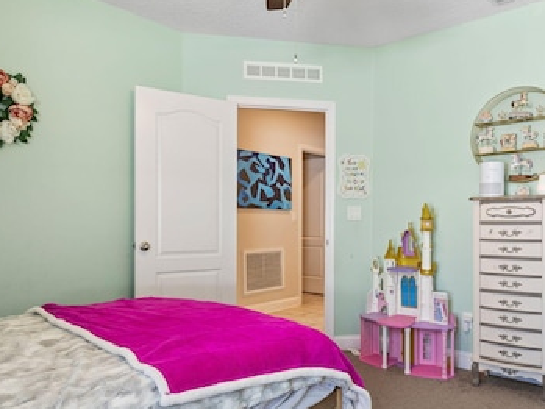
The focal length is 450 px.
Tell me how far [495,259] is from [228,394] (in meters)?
2.06

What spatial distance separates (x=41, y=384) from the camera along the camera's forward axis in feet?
4.34

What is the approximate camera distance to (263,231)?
5.50 metres

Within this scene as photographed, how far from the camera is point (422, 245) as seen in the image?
336 centimetres

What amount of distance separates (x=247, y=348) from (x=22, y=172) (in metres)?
2.10

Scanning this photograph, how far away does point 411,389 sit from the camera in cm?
283

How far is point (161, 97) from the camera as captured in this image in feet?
11.3

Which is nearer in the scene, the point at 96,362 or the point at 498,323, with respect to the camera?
the point at 96,362

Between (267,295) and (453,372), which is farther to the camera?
(267,295)

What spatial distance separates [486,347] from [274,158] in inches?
134

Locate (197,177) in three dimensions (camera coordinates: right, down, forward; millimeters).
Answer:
(-546, -199, 3574)

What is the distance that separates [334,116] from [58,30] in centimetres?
208

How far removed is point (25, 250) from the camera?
118 inches

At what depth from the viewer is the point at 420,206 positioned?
11.8 feet

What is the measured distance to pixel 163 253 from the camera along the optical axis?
3.41 metres

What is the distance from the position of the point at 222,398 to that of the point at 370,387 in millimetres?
1708

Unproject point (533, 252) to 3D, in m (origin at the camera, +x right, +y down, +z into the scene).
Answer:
(1.62, 0.30, 2.63)

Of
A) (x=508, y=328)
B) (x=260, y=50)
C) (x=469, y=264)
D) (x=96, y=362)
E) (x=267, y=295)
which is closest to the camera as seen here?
(x=96, y=362)

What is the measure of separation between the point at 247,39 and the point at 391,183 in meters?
1.69

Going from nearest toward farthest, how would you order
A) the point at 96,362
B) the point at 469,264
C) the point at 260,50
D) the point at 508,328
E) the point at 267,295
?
the point at 96,362 → the point at 508,328 → the point at 469,264 → the point at 260,50 → the point at 267,295

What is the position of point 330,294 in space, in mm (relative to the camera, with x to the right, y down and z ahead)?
(519, 789, 3899)

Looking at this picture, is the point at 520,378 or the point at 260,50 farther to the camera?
the point at 260,50

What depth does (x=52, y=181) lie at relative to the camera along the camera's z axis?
313cm
